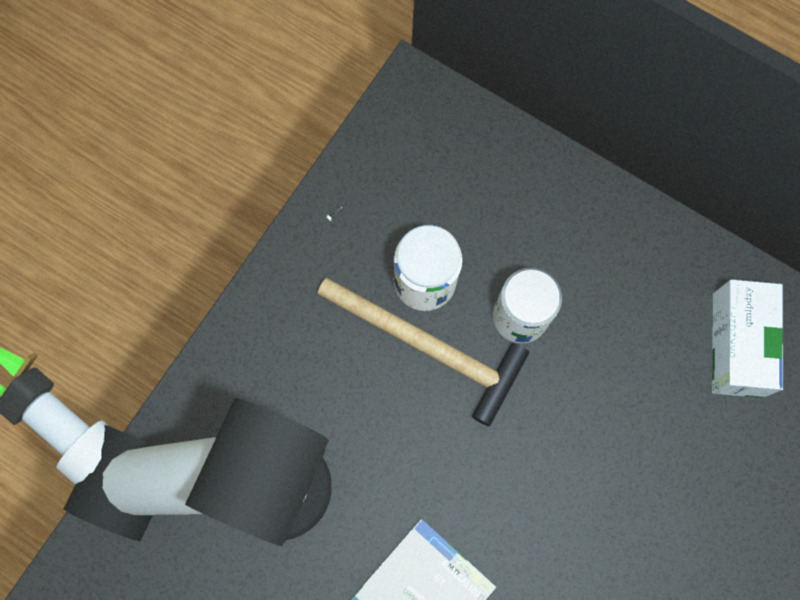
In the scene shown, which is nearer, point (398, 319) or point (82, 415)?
point (398, 319)

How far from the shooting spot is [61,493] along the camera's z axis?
2016 millimetres

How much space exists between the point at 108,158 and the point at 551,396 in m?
1.312

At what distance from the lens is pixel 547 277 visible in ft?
3.991

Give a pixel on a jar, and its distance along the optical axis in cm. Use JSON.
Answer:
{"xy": [426, 267], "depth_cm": 120.3}

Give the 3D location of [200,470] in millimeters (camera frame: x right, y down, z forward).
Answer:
(-194, 166, 962)

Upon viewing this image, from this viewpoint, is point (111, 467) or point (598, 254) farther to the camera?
point (598, 254)

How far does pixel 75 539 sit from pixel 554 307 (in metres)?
0.661

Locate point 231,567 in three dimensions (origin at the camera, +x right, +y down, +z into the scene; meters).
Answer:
(-0.209, 0.333, 1.233)

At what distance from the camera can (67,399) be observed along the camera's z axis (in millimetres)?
2064

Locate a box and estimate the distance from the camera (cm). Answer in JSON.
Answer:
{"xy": [747, 339], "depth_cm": 124.1}

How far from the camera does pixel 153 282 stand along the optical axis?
2128 mm

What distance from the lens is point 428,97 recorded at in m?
1.393

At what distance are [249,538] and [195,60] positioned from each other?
135.0 cm

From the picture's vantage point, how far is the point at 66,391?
6.784ft

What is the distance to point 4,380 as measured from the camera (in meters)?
2.071

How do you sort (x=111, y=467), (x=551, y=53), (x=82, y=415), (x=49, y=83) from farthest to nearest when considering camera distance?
(x=49, y=83) → (x=82, y=415) → (x=551, y=53) → (x=111, y=467)

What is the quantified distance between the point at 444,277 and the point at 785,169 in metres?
0.449

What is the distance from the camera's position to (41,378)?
120.4 centimetres
